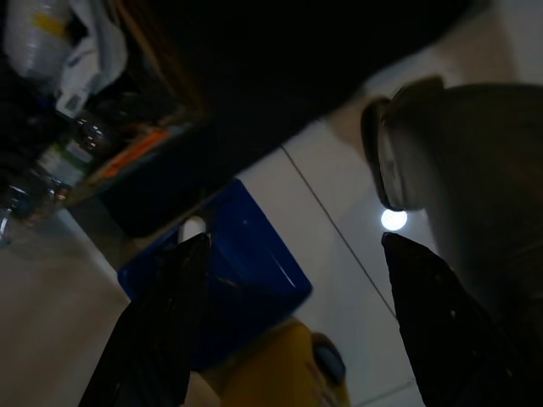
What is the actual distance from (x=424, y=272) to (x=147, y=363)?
0.212 feet

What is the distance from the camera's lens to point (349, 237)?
2.141ft

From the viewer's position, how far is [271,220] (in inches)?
26.41

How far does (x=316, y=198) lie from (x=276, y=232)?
0.106 m

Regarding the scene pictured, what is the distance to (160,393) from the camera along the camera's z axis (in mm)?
71

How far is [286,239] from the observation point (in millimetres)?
680

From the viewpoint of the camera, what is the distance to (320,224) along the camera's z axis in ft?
2.145

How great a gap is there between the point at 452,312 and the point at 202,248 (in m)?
0.065

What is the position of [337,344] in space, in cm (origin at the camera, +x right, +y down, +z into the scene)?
(13.2, 29.9, 72.7)

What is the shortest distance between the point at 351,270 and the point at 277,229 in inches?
6.51

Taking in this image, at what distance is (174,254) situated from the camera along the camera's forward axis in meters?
0.090

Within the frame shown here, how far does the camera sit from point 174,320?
3.03 inches

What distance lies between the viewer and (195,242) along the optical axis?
0.097m

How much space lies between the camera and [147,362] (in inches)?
2.63

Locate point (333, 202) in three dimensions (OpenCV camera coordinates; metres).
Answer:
(0.109, -0.001, 0.635)

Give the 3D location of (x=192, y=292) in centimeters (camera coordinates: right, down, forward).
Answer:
(-2.1, 2.3, 9.0)
